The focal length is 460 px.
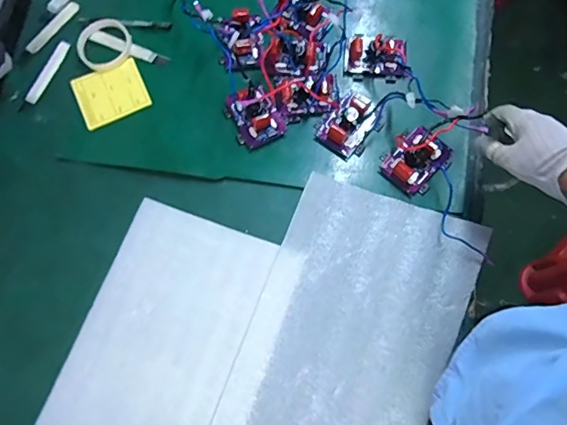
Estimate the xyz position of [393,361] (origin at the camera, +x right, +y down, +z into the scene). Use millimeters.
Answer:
(147, 198, 608)

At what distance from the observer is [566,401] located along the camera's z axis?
0.823 ft

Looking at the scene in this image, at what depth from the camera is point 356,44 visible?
2.360 ft

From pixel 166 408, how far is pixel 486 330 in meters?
0.410

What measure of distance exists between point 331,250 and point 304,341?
0.429ft

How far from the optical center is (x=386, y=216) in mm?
663

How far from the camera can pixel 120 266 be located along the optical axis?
2.149 ft

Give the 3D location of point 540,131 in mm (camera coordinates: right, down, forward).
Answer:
(288, -91, 513)

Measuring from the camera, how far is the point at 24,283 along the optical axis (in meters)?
0.665

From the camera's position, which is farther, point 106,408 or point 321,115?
point 321,115

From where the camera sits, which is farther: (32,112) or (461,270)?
(32,112)

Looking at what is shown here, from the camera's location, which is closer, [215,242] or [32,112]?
[215,242]

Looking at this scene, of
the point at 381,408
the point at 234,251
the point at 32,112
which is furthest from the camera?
the point at 32,112

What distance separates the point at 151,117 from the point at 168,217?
174 millimetres

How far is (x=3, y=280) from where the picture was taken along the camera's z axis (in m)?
0.665

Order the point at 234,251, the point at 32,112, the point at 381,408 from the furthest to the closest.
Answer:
the point at 32,112, the point at 234,251, the point at 381,408

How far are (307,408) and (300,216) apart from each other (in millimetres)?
257

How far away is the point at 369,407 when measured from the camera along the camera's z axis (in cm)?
59.4

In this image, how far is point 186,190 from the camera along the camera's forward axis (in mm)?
690

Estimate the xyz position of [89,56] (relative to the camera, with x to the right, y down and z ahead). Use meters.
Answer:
(-0.324, -0.260, 0.763)

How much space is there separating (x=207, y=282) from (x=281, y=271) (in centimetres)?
10.6

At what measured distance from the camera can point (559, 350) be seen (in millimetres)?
407

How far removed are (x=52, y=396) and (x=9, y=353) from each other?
0.091 metres
